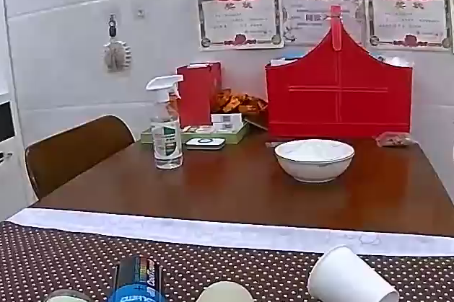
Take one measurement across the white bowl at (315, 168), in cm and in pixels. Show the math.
Real size ≈ 14.7 cm
Opposite edges: (278, 161), (351, 161)
Apparent size = 351 - 278 = 73 px
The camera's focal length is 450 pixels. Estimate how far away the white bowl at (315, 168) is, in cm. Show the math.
Depth = focal length * real size / apparent size = 450 * 14.7 / 73 = 90.6 cm
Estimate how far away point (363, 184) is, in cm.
84.9
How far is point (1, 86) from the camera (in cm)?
168.3
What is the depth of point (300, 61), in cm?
115.4
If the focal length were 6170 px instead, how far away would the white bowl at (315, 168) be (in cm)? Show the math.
Depth = focal length * real size / apparent size = 6170 * 14.7 / 73 = 1242.5 cm
